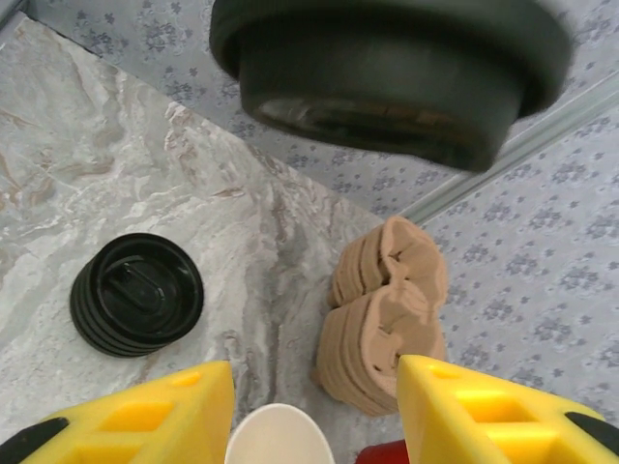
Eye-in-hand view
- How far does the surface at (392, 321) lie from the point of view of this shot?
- 40.8 centimeters.
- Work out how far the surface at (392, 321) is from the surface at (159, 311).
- 23.8 centimeters.
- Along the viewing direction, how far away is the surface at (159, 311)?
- 29.5 centimeters.
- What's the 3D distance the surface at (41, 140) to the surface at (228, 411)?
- 36.6 centimeters.
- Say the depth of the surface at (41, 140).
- 34.5 centimeters.
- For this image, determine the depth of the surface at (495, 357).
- 61.3 centimeters.
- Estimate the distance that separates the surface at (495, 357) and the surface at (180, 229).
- 53.1 centimeters.
